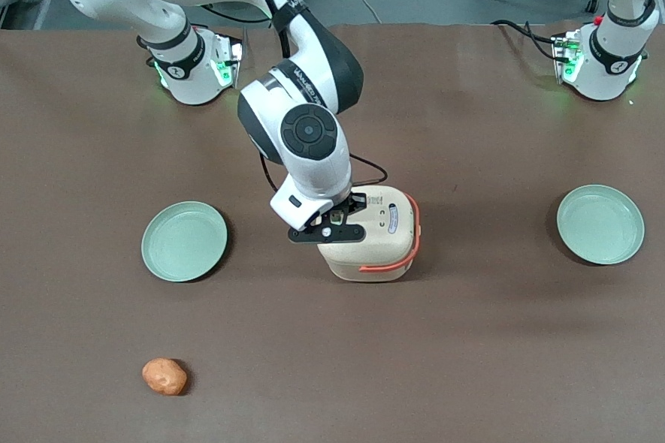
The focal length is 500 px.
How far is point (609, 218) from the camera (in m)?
1.15
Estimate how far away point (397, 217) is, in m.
0.96
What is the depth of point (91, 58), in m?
1.36
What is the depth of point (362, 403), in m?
1.03
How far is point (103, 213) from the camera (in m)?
1.19
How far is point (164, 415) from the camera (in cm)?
102.5
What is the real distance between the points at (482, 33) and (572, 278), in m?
0.73
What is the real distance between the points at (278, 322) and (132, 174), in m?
0.55
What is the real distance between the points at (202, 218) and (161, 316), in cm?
24.2
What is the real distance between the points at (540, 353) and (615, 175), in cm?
48.5
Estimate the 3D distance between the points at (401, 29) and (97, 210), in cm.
90.9
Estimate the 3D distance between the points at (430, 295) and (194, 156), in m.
0.69
